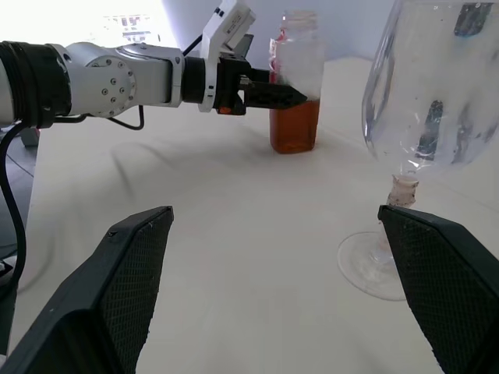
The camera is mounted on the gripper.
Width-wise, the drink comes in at 5.8 centimetres.
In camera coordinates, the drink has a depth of 36.9 centimetres.
